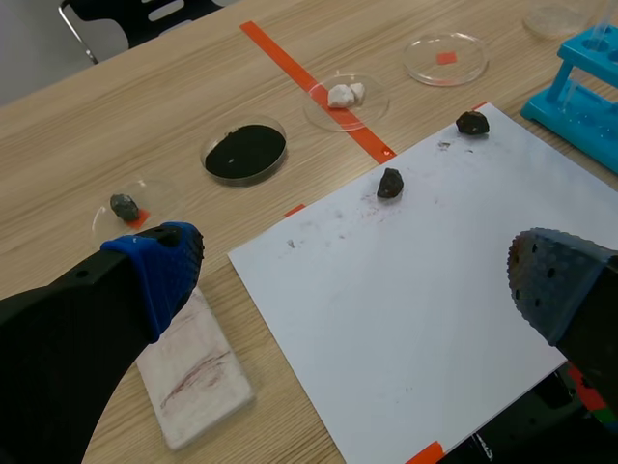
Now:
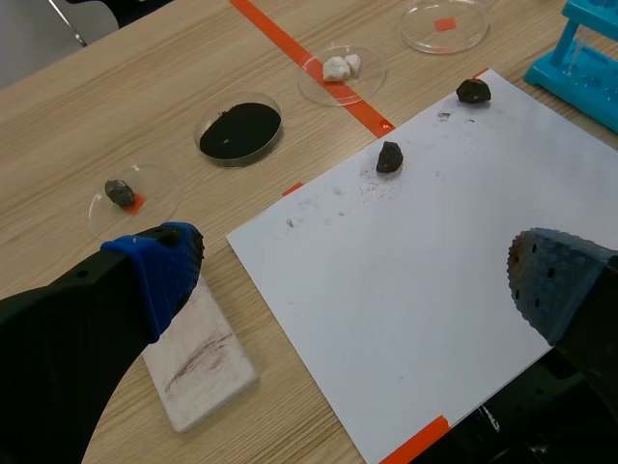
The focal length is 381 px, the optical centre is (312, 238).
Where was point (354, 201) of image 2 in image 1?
[355, 224]
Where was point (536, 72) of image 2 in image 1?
[532, 107]
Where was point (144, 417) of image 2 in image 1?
[138, 433]
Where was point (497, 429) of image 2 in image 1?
[490, 458]
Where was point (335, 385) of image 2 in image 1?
[331, 406]
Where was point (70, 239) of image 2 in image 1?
[72, 250]
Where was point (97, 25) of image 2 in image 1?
[107, 42]
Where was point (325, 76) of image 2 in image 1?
[330, 103]
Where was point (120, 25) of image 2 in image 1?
[130, 45]
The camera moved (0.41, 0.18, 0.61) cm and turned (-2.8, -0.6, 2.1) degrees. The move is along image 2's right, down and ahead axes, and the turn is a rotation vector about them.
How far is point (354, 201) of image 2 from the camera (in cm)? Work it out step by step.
Same point in image 1: (355, 224)
Lens distortion: small
Without the rotation = (355, 224) rotated by (2.8, 0.6, -2.1) degrees = (358, 204)
Shift in x = 358 − 354 = 4 px, too small to triangulate
Depth ≈ 31.7 cm
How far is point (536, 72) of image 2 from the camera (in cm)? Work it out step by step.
Same point in image 1: (532, 107)
Lens distortion: small
Without the rotation = (532, 107) rotated by (2.8, 0.6, -2.1) degrees = (536, 77)
Shift in y = 77 − 72 = 5 px, too small to triangulate
Depth ≈ 33.7 cm
